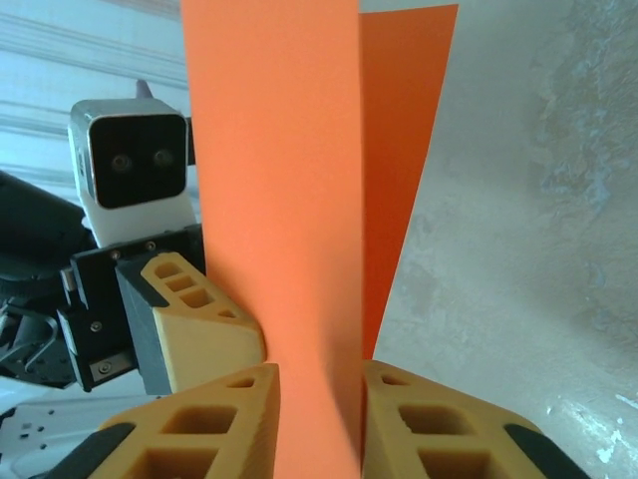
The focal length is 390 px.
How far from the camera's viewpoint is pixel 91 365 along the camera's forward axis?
17.8 centimetres

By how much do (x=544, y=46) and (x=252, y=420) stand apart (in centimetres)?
27.7

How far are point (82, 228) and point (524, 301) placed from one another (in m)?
0.271

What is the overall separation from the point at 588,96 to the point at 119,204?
24.9 cm

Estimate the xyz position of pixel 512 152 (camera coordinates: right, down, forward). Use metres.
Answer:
(0.130, -0.056, 0.259)

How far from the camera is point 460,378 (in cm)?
28.6

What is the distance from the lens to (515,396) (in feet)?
0.792

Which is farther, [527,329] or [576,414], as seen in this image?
[527,329]

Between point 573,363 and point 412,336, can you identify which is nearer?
point 573,363

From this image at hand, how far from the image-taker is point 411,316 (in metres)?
0.345

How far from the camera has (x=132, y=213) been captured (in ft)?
0.592

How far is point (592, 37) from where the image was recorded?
21.5 centimetres

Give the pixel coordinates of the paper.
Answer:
(279, 150)

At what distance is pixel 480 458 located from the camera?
5.9cm

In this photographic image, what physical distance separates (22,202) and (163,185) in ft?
0.302

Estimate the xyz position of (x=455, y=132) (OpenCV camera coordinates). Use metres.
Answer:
(0.110, -0.083, 0.311)

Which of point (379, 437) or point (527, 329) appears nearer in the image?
point (379, 437)

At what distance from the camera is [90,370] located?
17.8 centimetres
